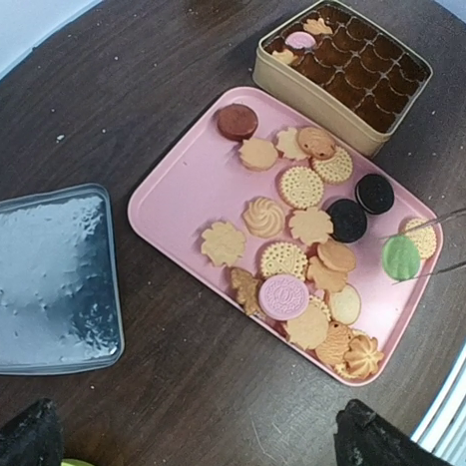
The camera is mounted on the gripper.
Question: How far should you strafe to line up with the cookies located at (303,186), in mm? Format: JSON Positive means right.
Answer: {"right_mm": 107}

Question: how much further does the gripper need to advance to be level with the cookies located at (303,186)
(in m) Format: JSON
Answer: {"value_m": 0.265}

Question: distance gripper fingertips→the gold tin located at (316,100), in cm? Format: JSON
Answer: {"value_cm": 34.2}

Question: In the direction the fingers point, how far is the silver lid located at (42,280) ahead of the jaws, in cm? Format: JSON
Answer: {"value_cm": 21.5}

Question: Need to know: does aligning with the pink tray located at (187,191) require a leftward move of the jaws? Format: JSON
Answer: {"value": true}

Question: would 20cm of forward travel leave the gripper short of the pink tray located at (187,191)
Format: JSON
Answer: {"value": true}

